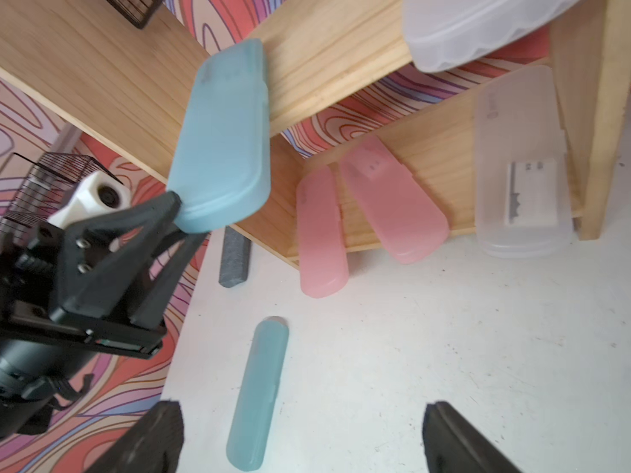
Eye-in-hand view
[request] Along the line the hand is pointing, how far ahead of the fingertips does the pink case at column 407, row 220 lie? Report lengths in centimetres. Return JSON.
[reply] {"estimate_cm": 27.7}
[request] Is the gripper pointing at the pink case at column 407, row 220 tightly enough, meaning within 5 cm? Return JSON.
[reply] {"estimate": false}
